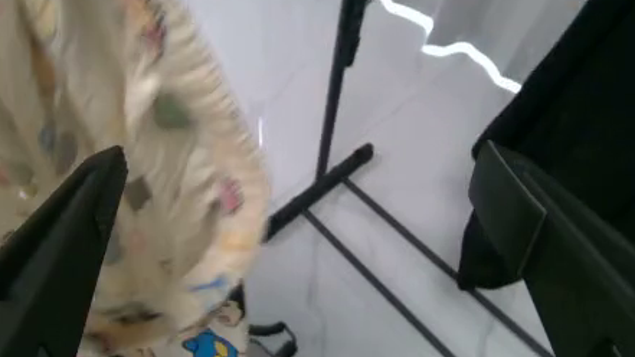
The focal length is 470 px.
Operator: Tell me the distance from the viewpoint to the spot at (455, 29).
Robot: 152.8 centimeters
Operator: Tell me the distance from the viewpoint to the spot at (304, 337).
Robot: 104.7 centimeters
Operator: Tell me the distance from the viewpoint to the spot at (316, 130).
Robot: 135.1 centimeters
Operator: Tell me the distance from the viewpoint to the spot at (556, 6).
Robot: 128.9 centimeters
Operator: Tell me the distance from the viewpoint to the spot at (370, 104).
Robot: 141.7 centimeters
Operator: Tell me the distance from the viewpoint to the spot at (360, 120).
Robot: 138.6 centimeters
